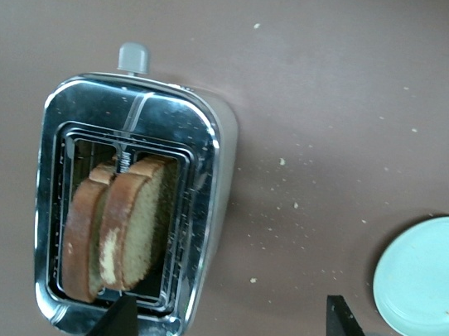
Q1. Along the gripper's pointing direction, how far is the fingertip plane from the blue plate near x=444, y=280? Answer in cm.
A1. 29.8

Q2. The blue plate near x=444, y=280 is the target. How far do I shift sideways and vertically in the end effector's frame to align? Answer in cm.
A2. right: 29.3; down: 11.3

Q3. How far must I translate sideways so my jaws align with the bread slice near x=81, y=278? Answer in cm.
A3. left: 11.9

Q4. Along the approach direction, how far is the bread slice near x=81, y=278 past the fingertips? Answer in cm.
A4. 7.4

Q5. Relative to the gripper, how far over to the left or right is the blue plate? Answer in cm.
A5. right: 29.3

